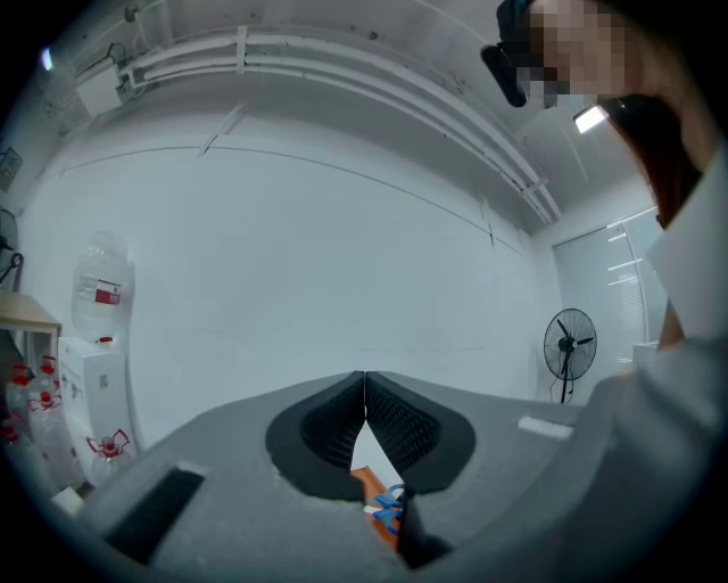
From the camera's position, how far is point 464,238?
138.1 centimetres

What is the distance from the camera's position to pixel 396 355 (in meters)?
0.923

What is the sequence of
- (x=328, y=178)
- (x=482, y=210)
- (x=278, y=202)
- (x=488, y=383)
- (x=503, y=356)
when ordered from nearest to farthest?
(x=278, y=202), (x=328, y=178), (x=488, y=383), (x=503, y=356), (x=482, y=210)

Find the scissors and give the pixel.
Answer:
(391, 506)

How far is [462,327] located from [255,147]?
1968 millimetres

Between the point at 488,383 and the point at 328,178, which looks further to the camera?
the point at 488,383

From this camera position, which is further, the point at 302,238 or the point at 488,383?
the point at 488,383

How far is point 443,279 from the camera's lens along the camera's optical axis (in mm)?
1168

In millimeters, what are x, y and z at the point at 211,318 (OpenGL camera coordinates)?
(-717, -137, -638)

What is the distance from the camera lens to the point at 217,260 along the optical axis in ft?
2.277

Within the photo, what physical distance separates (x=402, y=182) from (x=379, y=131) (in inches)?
28.11

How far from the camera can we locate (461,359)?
1.094 metres

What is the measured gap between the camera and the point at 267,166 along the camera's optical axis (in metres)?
0.876

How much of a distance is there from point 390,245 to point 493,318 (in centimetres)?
115.5

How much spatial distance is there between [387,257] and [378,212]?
32.9cm

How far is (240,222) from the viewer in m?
0.765

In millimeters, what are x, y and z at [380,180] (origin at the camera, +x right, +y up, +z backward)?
(118, 816, -1163)

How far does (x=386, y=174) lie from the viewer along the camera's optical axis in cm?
120.1
